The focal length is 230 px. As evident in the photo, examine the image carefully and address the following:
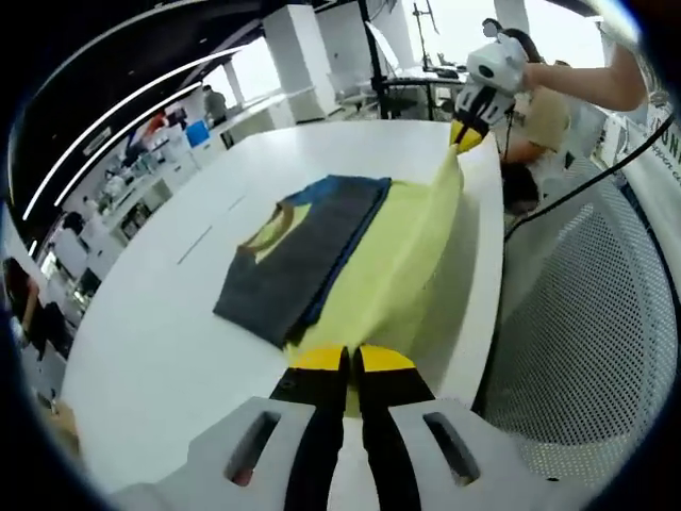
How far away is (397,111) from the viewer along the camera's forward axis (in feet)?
6.872

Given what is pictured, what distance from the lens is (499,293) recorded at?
0.217 meters

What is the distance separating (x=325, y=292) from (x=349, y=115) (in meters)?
3.873

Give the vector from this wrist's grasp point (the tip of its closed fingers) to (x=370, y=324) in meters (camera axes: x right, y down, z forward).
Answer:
(0.015, -0.008, 0.004)

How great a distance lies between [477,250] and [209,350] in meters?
0.385

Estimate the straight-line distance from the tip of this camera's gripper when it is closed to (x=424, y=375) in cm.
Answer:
11.4

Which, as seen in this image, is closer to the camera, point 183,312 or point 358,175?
point 183,312

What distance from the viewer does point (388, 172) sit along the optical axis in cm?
43.1

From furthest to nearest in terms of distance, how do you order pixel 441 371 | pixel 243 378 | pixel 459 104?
pixel 459 104 → pixel 243 378 → pixel 441 371

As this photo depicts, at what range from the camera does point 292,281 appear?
0.946 ft

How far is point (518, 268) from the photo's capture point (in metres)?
0.215

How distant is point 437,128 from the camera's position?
563 millimetres

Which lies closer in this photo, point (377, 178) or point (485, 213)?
point (485, 213)

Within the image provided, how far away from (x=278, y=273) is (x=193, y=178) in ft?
2.992

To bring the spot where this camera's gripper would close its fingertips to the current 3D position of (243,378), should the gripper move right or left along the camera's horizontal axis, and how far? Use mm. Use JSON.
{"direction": "left", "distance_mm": 123}

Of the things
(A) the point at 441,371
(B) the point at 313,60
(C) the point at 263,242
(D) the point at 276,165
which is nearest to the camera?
(A) the point at 441,371

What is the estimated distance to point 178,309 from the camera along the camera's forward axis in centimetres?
31.0

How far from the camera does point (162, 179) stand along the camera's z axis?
153.8 cm

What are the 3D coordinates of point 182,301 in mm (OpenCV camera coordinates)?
(-303, 90, 320)

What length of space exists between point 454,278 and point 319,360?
0.667ft

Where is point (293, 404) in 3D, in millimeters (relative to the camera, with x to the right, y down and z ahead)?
(-19, 51, 62)

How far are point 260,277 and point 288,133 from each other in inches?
29.67

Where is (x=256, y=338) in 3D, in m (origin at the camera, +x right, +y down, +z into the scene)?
(-0.115, 0.106, 0.249)

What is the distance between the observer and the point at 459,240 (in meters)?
0.280

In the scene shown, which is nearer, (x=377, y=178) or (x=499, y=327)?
(x=499, y=327)

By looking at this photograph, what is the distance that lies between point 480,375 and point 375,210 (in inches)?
10.76

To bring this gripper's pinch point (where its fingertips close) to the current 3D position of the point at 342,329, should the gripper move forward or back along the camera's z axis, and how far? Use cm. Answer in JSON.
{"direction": "forward", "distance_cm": 11.1}
